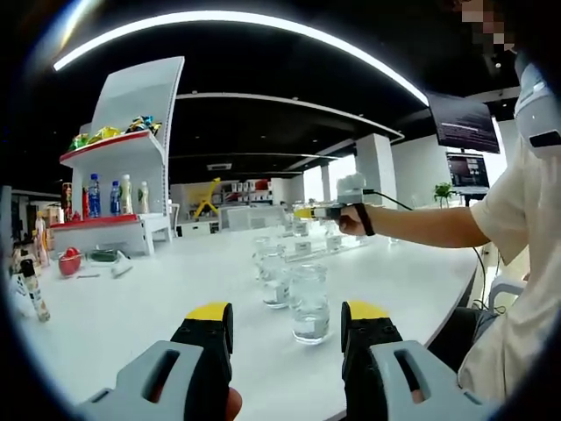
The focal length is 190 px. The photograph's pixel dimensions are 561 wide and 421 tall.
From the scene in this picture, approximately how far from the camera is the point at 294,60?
196.3 centimetres

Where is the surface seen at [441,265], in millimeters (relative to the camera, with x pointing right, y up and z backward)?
(359, -119, -304)

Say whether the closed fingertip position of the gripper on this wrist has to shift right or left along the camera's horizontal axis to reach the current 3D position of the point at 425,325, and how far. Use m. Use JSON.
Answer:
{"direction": "right", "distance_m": 0.178}

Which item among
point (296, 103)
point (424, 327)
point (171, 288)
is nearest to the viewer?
point (424, 327)

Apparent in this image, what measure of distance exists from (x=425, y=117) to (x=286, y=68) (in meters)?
3.551

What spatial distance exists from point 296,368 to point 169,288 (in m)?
0.327

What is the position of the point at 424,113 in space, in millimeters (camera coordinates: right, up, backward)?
(3272, 2362, -2973)

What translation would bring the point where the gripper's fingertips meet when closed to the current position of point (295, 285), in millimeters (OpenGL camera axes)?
(13, -24, -60)

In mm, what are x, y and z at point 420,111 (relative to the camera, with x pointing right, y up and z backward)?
(3089, 2343, -2942)

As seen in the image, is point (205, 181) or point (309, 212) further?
point (205, 181)

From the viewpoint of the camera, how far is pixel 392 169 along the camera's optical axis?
14.133 feet

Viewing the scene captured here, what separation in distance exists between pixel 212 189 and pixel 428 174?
5311mm

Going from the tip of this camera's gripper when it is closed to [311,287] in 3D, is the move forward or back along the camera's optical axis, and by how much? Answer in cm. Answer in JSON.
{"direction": "forward", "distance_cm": 5.6}

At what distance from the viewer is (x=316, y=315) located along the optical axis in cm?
17.8

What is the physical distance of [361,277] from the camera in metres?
0.345

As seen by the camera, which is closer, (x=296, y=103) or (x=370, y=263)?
(x=370, y=263)

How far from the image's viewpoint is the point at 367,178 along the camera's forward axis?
14.729 feet

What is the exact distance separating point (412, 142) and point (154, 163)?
237.25 inches

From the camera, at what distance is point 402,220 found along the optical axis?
35.8 centimetres

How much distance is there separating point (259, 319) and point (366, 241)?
0.531 metres

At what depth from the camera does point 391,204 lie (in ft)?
13.887

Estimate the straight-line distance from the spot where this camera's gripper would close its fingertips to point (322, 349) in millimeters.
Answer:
115

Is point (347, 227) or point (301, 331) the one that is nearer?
point (301, 331)

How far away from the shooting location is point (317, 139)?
4.818m

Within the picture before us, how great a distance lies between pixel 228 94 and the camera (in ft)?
7.849

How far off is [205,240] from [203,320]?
0.937 meters

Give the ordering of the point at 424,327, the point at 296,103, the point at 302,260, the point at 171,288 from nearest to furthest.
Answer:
the point at 424,327 < the point at 171,288 < the point at 302,260 < the point at 296,103
